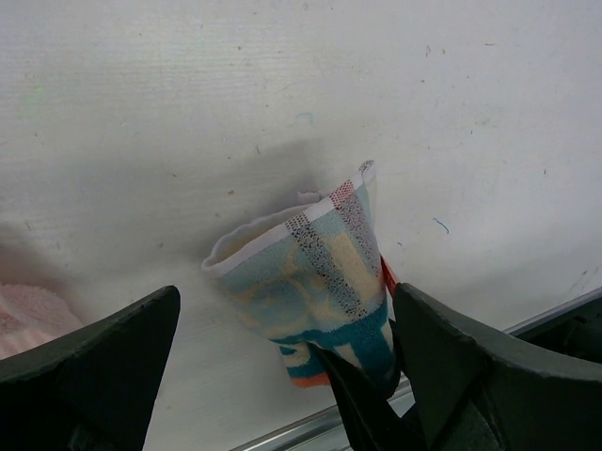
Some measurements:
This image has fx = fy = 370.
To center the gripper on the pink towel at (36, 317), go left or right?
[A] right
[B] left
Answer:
B
